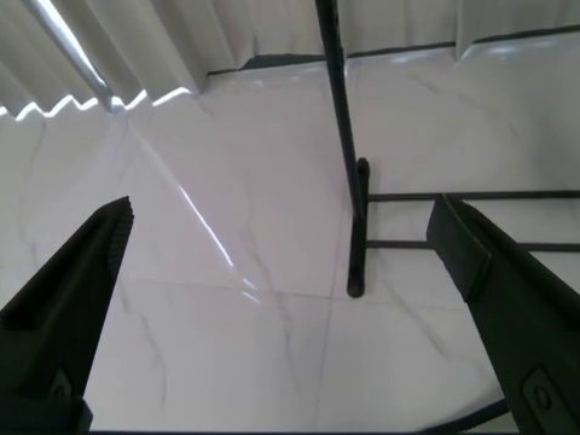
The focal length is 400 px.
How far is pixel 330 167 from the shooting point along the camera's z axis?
118.1 cm

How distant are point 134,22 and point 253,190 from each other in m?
0.724

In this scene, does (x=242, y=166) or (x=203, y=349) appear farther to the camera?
(x=242, y=166)

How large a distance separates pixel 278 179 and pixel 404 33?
25.79 inches

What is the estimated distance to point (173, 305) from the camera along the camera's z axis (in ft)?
3.372

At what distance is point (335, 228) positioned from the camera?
106.1 centimetres

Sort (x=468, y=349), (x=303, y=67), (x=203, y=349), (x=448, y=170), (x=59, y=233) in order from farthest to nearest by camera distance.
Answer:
(x=303, y=67) → (x=59, y=233) → (x=448, y=170) → (x=203, y=349) → (x=468, y=349)

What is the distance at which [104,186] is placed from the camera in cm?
133.6

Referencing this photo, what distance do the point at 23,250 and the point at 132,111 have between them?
671 mm

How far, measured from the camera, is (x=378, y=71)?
1.357 m

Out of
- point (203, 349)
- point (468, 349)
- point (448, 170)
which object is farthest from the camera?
point (448, 170)

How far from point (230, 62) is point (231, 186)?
57.5cm

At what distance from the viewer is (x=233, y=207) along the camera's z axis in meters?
1.170

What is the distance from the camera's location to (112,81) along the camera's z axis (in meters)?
1.475

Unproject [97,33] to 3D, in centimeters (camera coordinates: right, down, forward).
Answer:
(-68.4, -65.6, 132.6)

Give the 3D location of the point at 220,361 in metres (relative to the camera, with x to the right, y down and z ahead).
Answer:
(-0.167, 0.344, 0.921)

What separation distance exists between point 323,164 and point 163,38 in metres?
0.713

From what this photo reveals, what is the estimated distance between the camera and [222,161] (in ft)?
4.215

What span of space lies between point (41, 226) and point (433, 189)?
126.1 cm

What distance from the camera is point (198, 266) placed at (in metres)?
1.080

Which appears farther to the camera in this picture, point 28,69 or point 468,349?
point 28,69

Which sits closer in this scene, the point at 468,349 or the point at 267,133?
the point at 468,349

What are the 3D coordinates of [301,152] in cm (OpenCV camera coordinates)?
(3.2, -20.1, 123.6)
